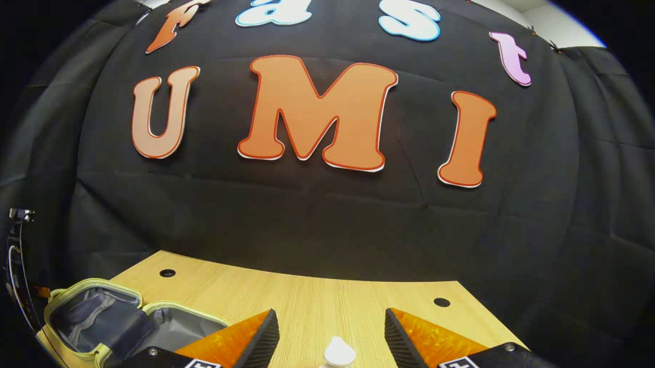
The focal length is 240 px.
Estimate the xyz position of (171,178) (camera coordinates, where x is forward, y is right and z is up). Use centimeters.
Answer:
(57.0, -46.2, 3.3)

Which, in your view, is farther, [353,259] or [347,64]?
[353,259]

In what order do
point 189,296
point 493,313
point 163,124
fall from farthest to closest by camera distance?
point 493,313, point 163,124, point 189,296

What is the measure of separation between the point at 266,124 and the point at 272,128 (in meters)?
0.020

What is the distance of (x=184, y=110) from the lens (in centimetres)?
52.9

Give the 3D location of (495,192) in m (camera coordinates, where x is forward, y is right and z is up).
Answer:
(0.571, 0.515, -0.011)

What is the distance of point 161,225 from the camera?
60.3cm

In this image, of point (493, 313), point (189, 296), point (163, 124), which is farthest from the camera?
point (493, 313)

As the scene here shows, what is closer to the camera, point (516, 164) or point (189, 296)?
point (189, 296)

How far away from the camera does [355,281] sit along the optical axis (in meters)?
0.643

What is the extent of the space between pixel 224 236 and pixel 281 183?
0.841ft

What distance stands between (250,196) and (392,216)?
0.387m

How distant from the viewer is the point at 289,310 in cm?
46.6

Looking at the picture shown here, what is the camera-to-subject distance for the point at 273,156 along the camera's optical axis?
56.4 cm

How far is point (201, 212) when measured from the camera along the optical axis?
1.950ft

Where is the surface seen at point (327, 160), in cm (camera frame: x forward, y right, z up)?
(56.4, 0.0, 6.7)

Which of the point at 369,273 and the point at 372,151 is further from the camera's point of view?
the point at 369,273

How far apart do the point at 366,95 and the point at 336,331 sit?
24.87 inches

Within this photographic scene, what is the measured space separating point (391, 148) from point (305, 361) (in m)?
0.573

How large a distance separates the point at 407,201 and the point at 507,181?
36.2cm

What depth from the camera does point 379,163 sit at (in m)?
0.564

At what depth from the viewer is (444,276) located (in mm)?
636

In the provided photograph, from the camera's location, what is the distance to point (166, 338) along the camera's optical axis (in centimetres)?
26.0
